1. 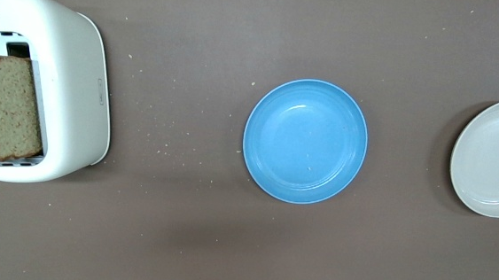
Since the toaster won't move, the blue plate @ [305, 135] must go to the left in the image to meet it.
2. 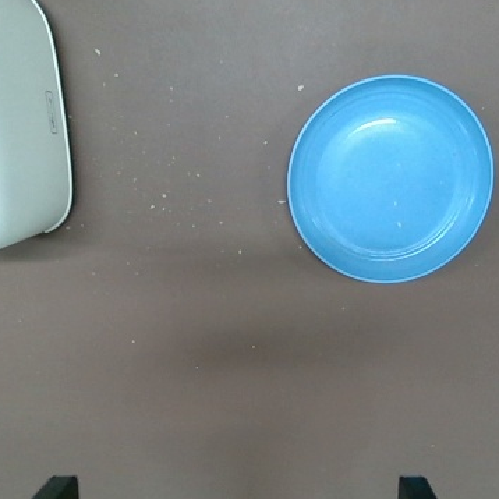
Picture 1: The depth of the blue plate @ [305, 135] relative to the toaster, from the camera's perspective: farther.
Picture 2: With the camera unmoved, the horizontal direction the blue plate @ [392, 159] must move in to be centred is left.
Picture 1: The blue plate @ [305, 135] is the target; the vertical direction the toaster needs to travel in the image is down.
